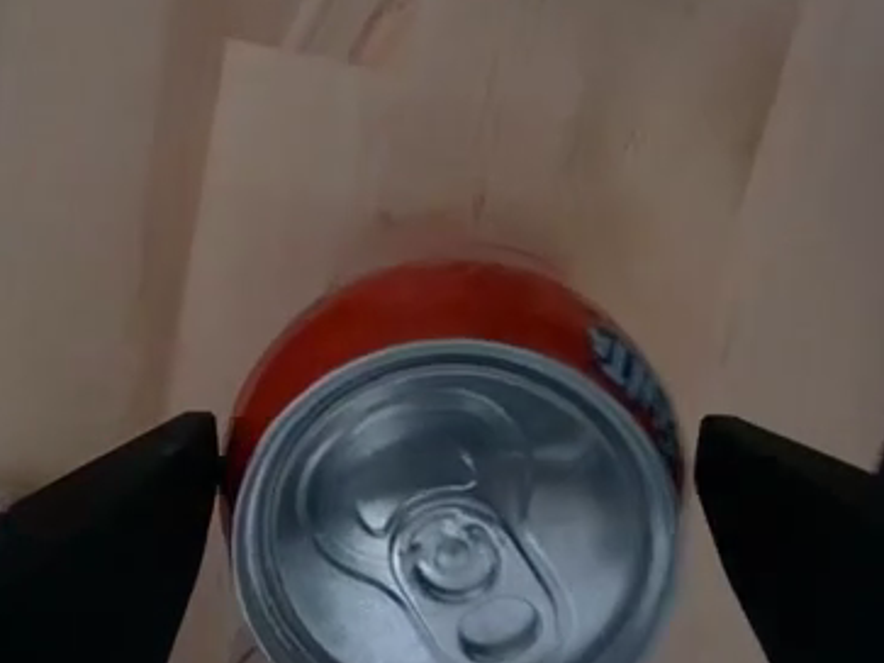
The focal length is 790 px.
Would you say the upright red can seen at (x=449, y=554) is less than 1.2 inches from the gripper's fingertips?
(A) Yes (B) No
A
